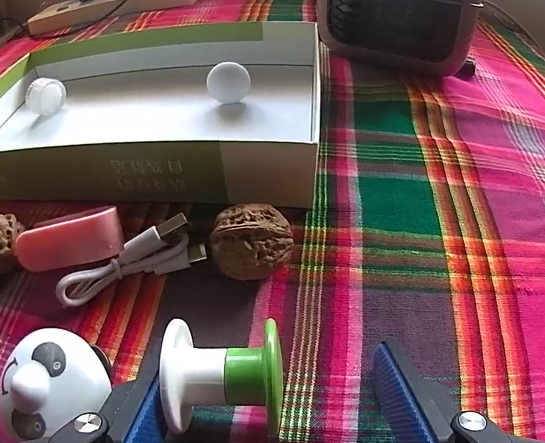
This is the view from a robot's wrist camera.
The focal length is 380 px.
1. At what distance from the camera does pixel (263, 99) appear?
22.8 cm
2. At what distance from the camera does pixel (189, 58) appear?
26.1 cm
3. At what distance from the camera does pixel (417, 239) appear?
15.4 cm
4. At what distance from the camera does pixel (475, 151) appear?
19.5 cm
